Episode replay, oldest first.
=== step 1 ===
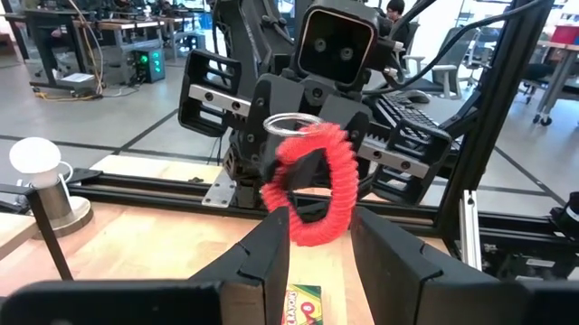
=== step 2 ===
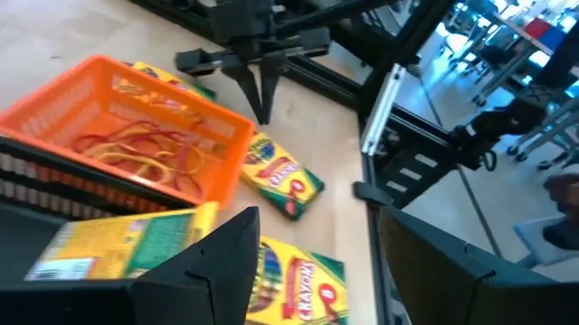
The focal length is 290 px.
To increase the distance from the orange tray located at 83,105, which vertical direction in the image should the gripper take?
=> down
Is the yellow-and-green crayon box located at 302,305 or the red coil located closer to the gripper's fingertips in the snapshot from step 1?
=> red coil
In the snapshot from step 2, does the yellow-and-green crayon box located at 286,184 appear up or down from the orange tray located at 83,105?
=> down
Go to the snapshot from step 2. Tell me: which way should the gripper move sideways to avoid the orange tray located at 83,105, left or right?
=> right
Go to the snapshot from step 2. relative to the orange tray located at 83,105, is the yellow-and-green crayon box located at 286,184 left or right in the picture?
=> right
